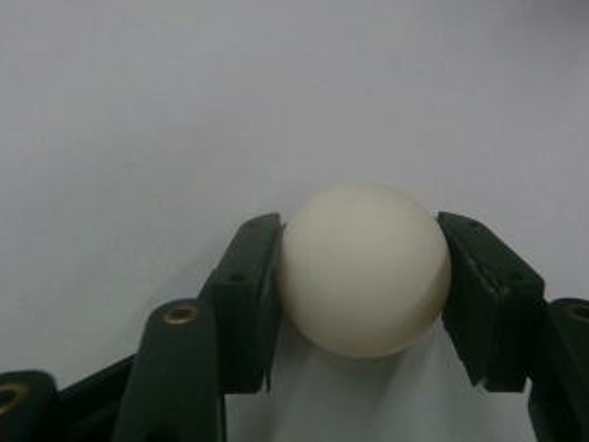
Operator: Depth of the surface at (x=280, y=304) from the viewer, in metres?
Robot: 0.092m.
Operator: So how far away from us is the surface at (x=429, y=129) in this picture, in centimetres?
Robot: 15.5cm.
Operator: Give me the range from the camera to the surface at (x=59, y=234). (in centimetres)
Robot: 11.9cm.
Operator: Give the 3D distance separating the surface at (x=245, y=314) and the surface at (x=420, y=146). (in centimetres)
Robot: 10.7cm.
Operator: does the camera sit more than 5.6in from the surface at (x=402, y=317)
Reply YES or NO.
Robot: NO.
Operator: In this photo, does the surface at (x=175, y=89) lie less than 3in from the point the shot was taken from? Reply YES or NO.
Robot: NO.
